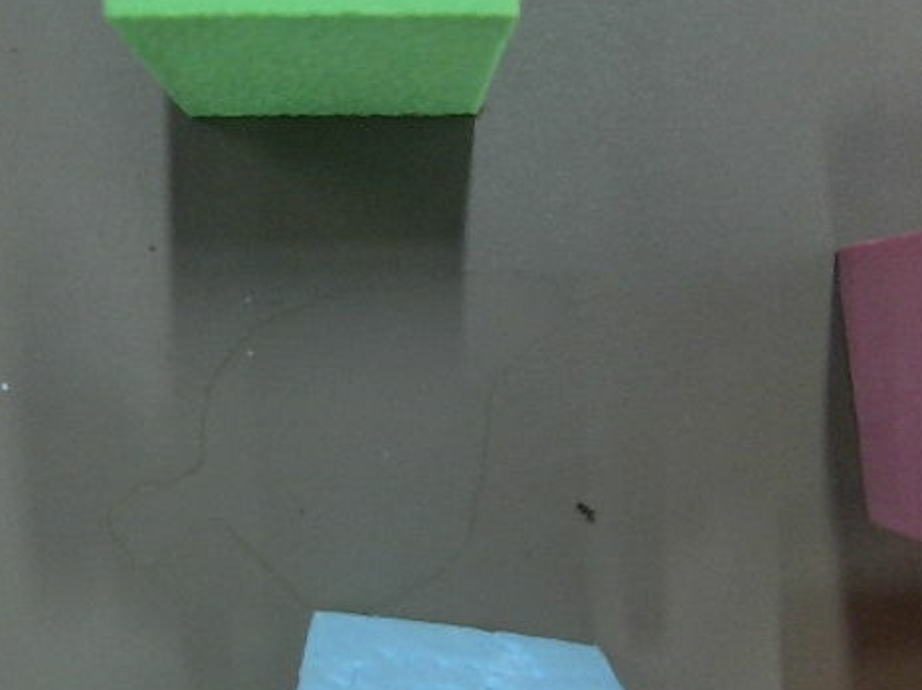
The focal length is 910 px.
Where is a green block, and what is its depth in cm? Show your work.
Position in the image: (307, 6)
Edge pixels: (105, 13), (519, 13)
Span in pixels = 519 - 105 = 414 px
Actual span ≈ 5.9 cm
Distance from the camera = focal length * actual span / span in pixels = 910 * 5.9 / 414 = 13.0 cm
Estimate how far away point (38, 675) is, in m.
0.197
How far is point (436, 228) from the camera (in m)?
0.192
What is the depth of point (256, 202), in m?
0.191
